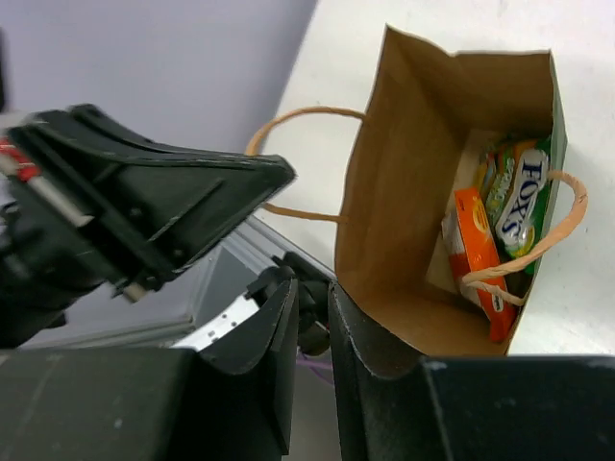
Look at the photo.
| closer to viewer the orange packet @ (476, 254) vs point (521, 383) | point (521, 383) |
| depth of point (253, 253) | 71.2 centimetres |
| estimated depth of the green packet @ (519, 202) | 36.5 centimetres |
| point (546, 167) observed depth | 34.2 centimetres |
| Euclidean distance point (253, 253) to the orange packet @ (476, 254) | 45.0 centimetres |
